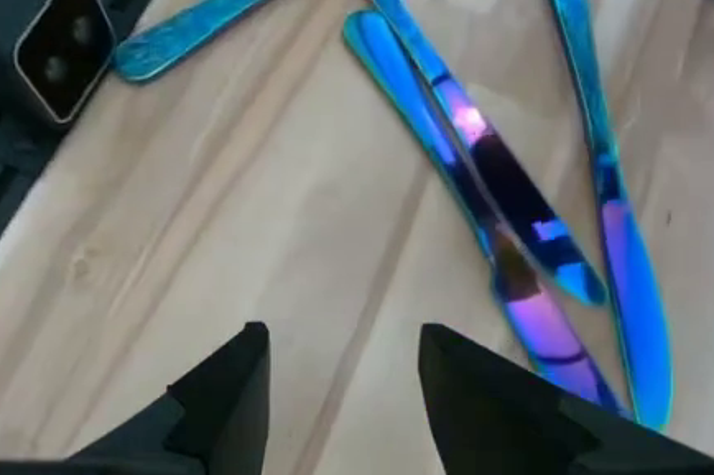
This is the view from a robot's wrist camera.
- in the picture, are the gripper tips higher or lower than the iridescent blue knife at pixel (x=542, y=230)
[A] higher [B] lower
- B
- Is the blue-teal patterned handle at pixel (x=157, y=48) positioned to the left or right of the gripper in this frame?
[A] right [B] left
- B
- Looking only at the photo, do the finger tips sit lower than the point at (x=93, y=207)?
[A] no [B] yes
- B
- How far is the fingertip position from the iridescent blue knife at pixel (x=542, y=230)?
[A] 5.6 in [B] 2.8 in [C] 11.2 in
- A
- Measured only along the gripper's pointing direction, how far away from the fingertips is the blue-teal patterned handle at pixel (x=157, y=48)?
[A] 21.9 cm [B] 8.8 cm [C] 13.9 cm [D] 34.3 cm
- C
